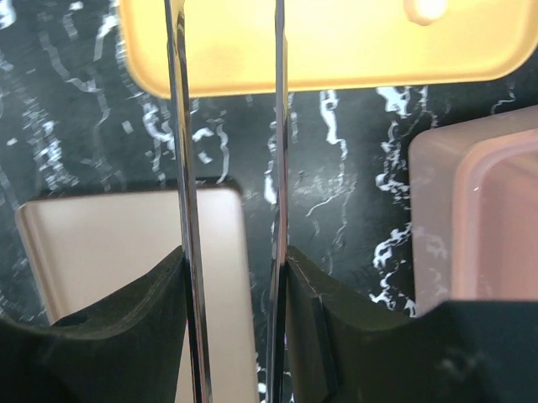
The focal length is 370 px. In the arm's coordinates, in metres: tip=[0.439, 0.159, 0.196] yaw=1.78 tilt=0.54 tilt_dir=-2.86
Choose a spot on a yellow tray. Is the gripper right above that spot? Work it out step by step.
Yellow tray: pixel (359, 46)
Spot straight below the gripper: (244, 159)
Gap right in the image ≈ 0.089 m
Gap up in the image ≈ 0.090 m
Image right, in the arm's axes = (cos(yaw), sin(yaw)) = (cos(1.78), sin(1.78)) = (-0.208, 0.978)
Image up, in the arm's axes = (-sin(yaw), cos(yaw)) = (-0.978, -0.208)
Move = gap right * image right + gap up * image up = 0.089 * (-0.208, 0.978) + 0.090 * (-0.978, -0.208) = (-0.107, 0.068) m
New position = tip + move = (0.439, 0.159) + (-0.107, 0.068) = (0.332, 0.227) m
Length of the move = sqrt((-0.107)^2 + 0.068^2) = 0.127 m
Lined up (within 0.02 m)? 0.127 >= 0.02, so no
